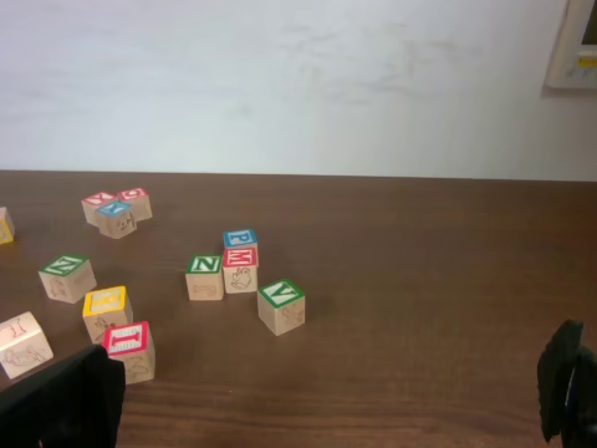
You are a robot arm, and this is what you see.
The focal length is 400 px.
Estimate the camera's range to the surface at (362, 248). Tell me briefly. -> The range from the camera to the surface at (362, 248) is 0.454 m.
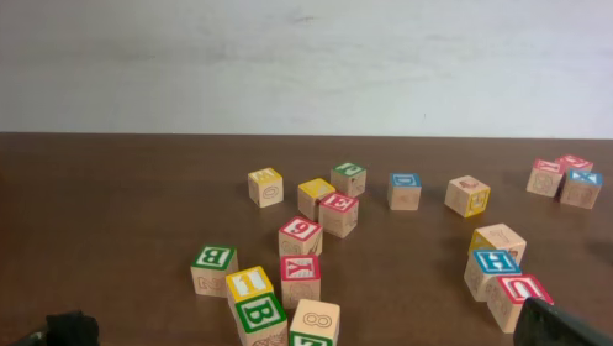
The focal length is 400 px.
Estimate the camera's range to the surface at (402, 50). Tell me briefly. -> The range from the camera to the surface at (402, 50) is 0.563 m.
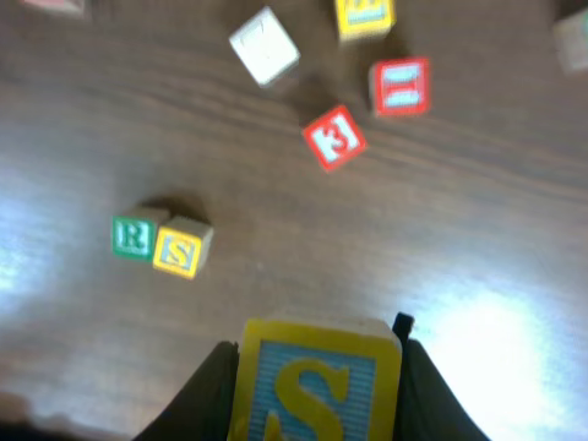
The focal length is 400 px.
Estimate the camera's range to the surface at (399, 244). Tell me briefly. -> The range from the camera to the surface at (399, 244) is 0.297 m.
